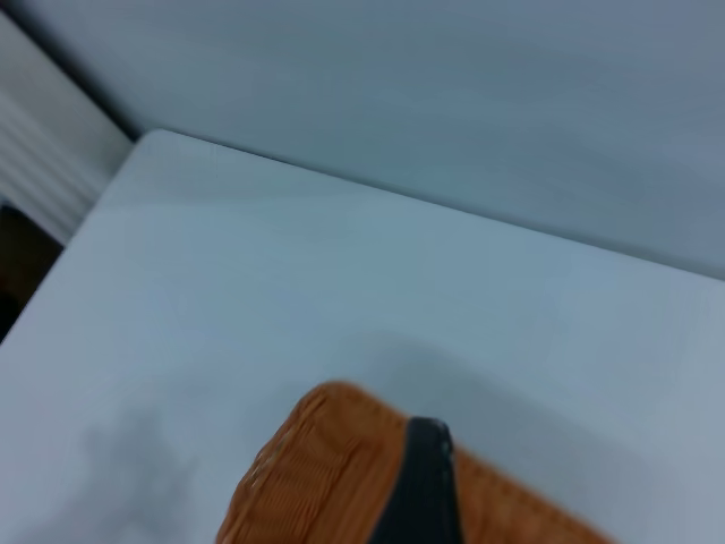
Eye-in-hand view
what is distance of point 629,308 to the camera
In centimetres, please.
72 centimetres
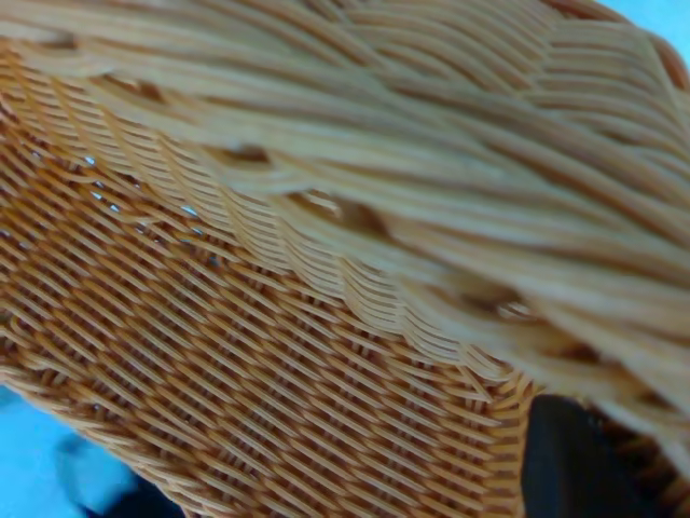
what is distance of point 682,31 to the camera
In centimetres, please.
28 centimetres
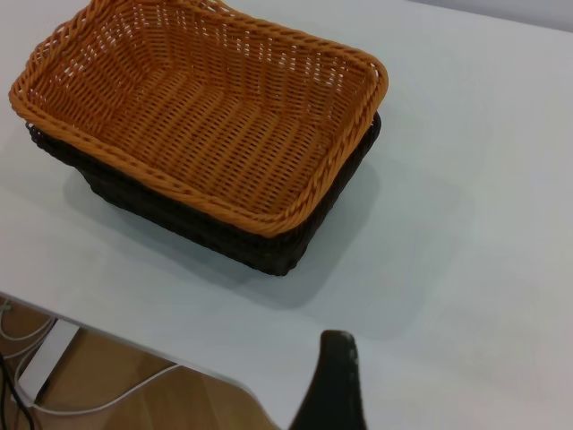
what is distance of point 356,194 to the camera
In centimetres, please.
59 centimetres
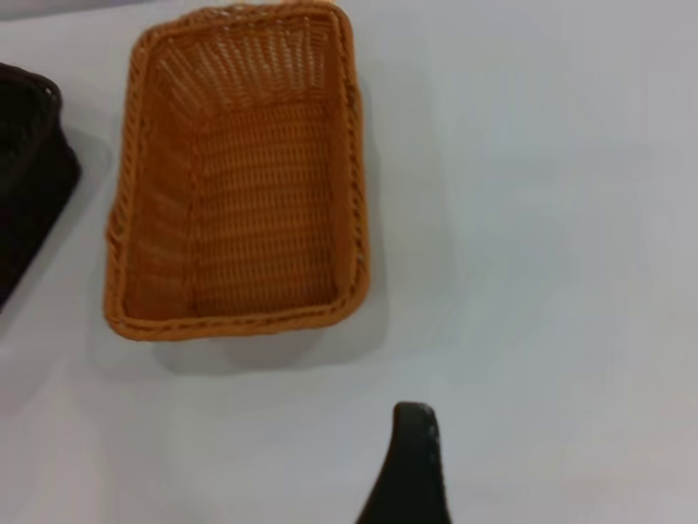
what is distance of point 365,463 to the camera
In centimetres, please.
50 centimetres
